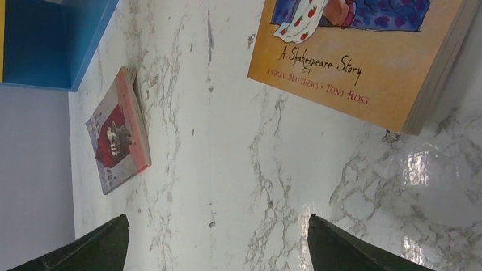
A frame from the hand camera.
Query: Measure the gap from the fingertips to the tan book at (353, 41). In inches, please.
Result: 4.3
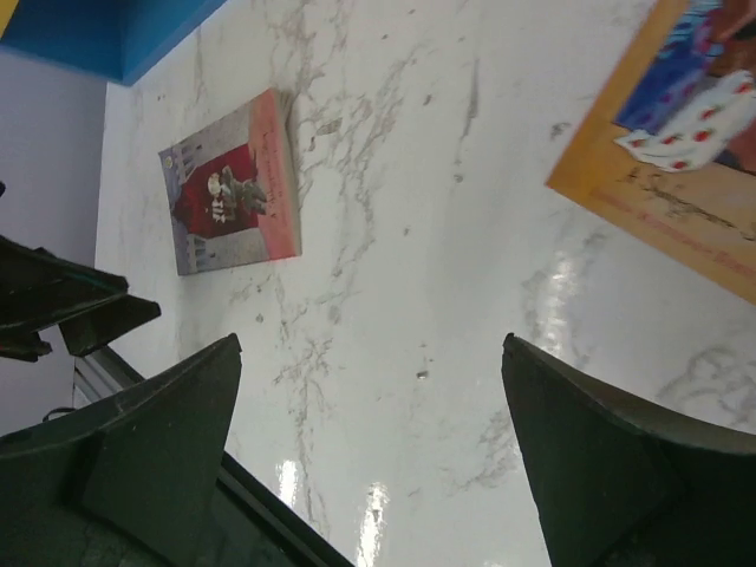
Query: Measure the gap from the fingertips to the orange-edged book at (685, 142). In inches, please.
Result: 5.9
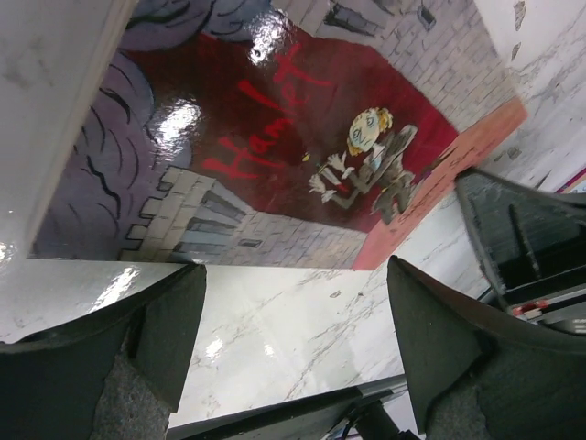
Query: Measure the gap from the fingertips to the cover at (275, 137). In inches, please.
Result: 2.2
